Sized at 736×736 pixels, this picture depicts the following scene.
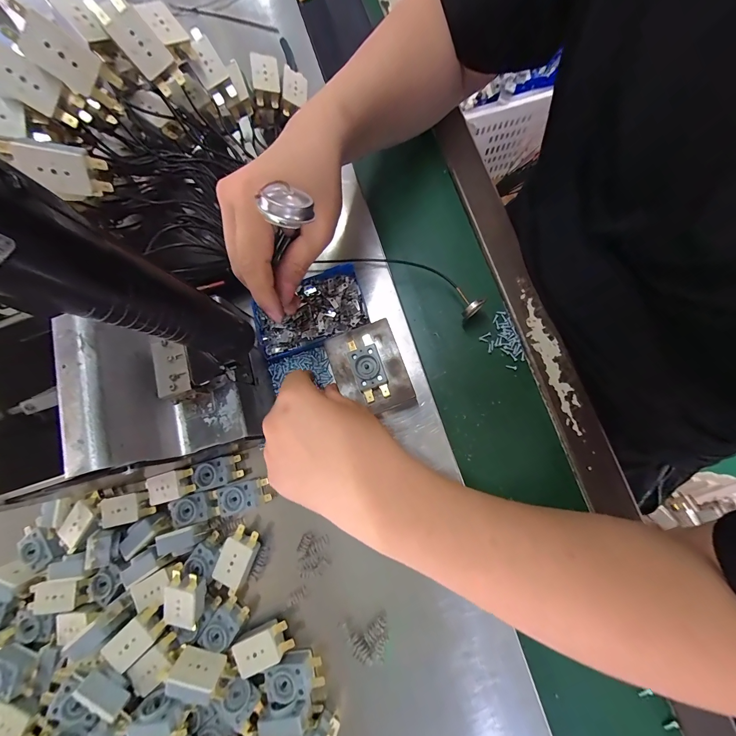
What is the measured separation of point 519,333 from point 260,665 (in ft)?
1.239

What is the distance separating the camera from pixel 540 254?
299 mm

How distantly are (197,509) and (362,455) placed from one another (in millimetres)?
205

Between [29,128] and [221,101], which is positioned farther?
[221,101]

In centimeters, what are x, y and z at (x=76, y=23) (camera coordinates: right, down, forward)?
(-23.4, -27.6, 25.8)

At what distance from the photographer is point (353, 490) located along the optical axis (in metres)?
0.190

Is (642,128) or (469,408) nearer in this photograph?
(642,128)

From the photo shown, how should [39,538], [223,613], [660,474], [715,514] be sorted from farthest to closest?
[715,514] → [660,474] → [39,538] → [223,613]

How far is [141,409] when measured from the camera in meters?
0.233

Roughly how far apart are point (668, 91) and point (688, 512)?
2.376 feet

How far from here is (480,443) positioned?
0.315 m

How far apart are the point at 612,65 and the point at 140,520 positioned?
20.29 inches

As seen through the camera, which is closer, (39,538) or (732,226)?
(732,226)

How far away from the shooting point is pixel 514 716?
0.837 ft

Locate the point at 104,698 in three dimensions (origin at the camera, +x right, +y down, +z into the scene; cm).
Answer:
(-20.9, 26.2, 25.5)

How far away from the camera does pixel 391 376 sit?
0.956 feet

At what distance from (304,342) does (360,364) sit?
74 mm

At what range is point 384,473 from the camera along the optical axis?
0.194 m

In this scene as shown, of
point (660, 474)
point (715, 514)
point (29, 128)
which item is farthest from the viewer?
point (715, 514)

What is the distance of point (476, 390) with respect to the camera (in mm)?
324

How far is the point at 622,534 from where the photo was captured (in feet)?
0.687

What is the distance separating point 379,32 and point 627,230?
0.276 meters

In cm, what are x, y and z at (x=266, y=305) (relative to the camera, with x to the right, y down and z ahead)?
(-6.9, -4.3, 21.9)
